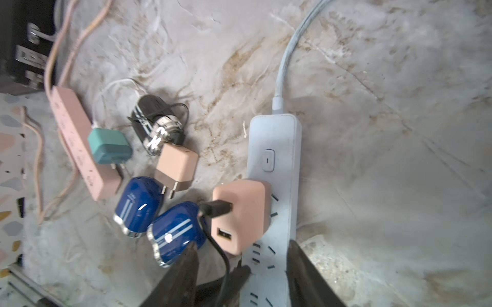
lateral gap from the gripper to the pink power strip seen at column 101, row 177: left 0.208 m
forward reach from the fingertips to the grey power strip seen at column 275, row 131: 0.076 m
end effector approach distance the teal charger: 0.160 m
gripper approach offset of the pink power strip seen at column 101, row 177: 0.146 m
fingertips → the tan adapter seen at column 178, row 160: 0.133 m
the grey power strip seen at column 275, row 131 horizontal side vs hand: right
